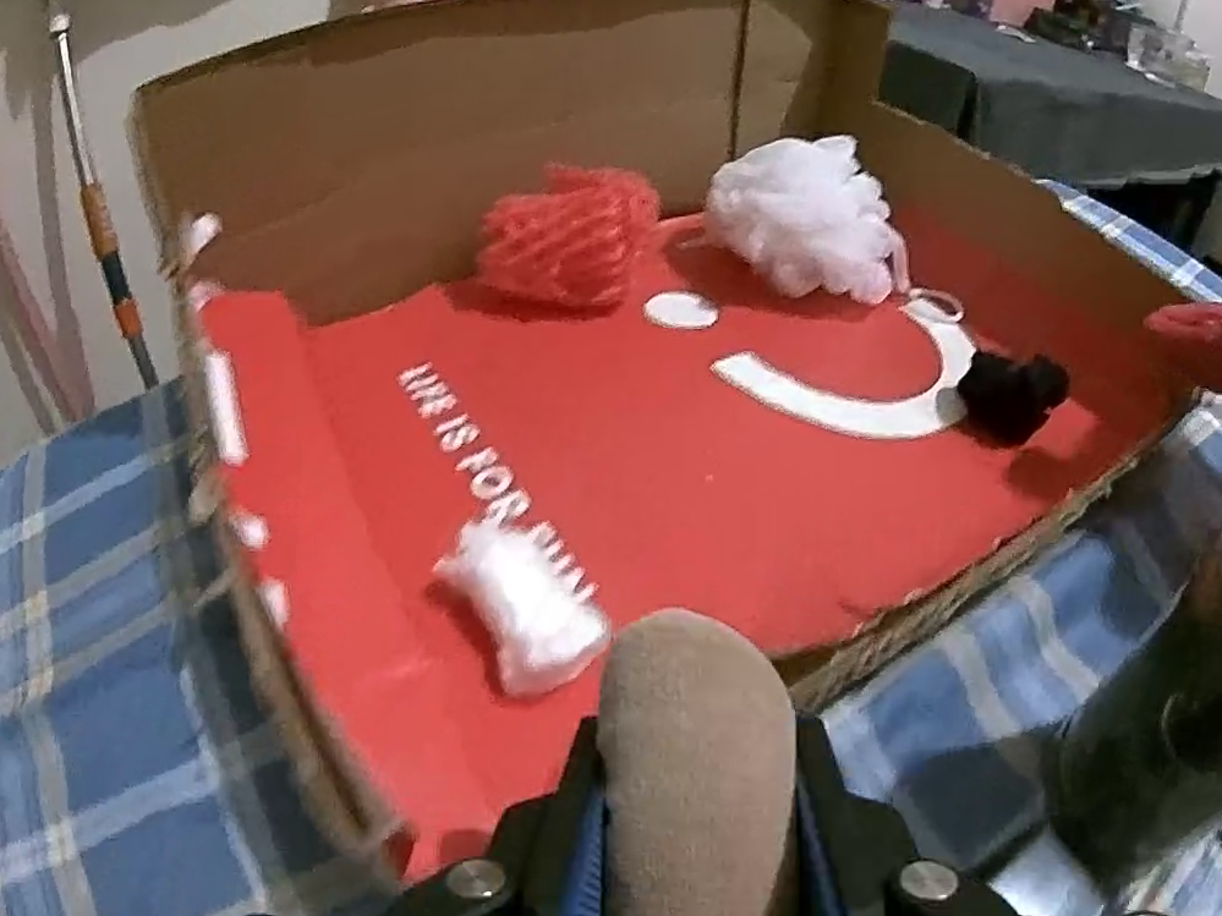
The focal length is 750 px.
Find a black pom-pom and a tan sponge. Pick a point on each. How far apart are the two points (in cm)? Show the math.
Black pom-pom: at (1008, 391), depth ≈ 27.8 cm
Tan sponge: at (697, 802), depth ≈ 9.2 cm
Gap across the image ≈ 15.7 cm
Depth gap = 27.8 - 9.2 = 18.6 cm
Straight-line distance = √(gap across the image² + depth gap²) = √(15.7² + 18.6²) = 24.3 cm
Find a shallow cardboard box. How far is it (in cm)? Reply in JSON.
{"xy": [502, 81], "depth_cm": 27.1}
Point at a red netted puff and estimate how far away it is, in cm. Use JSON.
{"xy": [564, 240], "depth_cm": 29.0}
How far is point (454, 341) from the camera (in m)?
0.30
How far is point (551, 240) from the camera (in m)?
0.29
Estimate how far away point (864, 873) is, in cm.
8.1
